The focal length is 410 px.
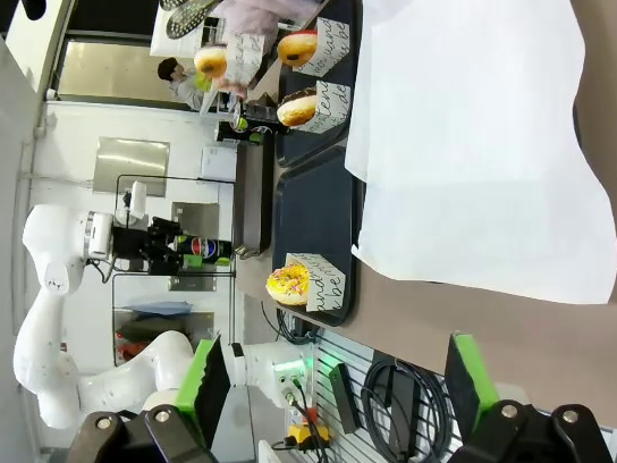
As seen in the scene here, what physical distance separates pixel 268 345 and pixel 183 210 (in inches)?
134.46

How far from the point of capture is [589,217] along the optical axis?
0.704 ft

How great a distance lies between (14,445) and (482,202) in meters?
4.555

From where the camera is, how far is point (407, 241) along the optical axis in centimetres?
41.2

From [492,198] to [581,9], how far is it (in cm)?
17.6

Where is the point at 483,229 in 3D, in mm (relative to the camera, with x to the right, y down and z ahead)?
(147, -1, 323)

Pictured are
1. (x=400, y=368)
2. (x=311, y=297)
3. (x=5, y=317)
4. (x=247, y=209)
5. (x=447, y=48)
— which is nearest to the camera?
(x=447, y=48)

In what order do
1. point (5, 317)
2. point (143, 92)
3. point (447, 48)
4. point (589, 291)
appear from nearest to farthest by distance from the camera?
point (589, 291) < point (447, 48) < point (5, 317) < point (143, 92)

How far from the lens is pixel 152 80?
4.073 m

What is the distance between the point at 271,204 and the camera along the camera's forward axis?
92.2 centimetres

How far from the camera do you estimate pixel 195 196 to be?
4276 mm

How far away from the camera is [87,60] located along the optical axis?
3.825 meters

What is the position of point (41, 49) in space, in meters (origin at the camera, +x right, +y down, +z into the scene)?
(-2.775, -1.854, 3.307)

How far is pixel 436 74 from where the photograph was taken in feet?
1.216

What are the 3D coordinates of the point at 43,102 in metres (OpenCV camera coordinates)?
(-2.894, -1.380, 3.666)

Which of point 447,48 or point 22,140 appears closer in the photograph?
point 447,48

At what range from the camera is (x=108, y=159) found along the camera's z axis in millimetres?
3967

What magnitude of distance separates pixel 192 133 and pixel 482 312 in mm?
4293

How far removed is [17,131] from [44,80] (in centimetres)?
70.4

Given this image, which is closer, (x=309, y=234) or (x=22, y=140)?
(x=309, y=234)

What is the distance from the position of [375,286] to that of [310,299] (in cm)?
10.2

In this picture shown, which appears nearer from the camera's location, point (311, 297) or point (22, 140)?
point (311, 297)

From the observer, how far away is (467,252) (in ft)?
1.098
